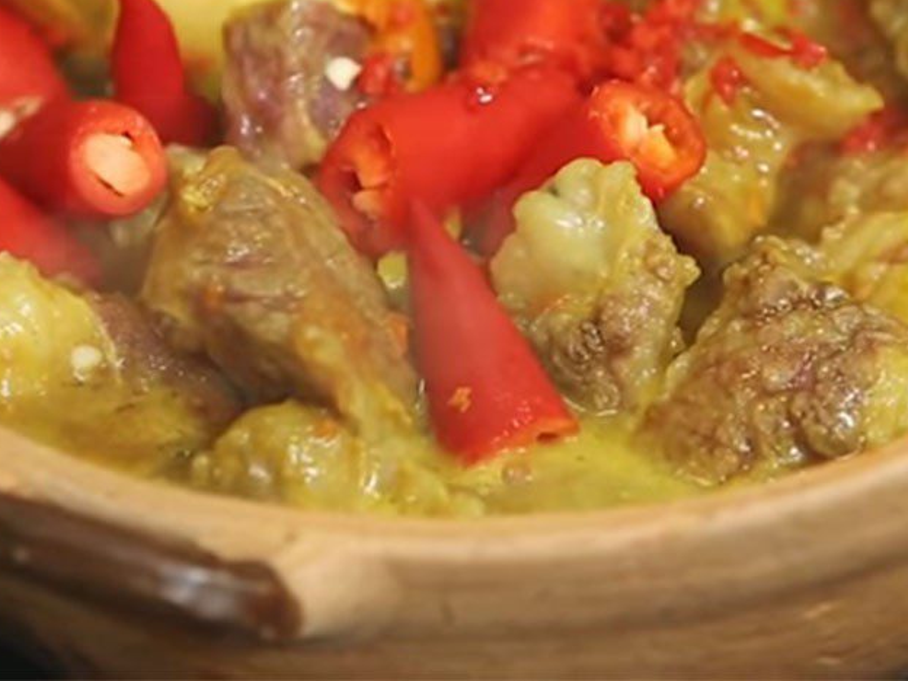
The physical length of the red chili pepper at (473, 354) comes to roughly 3.8 centimeters.
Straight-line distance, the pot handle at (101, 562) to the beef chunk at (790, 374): 10.7 centimeters.
